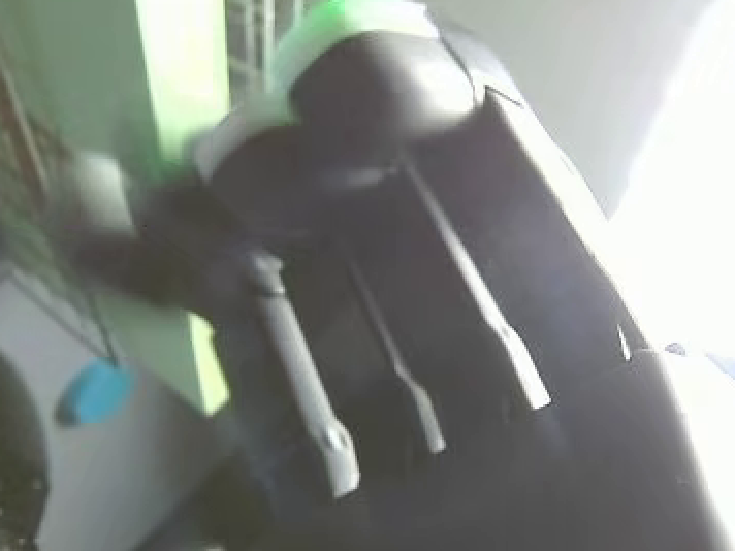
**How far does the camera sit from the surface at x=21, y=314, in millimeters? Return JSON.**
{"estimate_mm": 421}

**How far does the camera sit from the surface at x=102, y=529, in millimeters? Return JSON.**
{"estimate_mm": 632}

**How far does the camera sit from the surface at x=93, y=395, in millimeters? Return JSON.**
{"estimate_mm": 514}

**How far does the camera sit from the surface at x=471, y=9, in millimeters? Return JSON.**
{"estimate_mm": 437}

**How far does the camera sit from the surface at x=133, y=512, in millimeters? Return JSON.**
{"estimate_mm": 669}

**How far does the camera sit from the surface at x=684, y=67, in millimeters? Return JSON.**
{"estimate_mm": 395}

